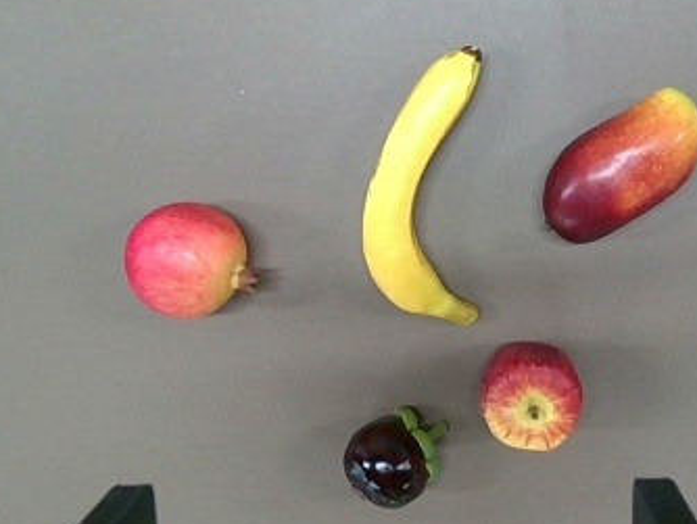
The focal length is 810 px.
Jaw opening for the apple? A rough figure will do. about 7 cm
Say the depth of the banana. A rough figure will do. about 54 cm
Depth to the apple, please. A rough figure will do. about 52 cm
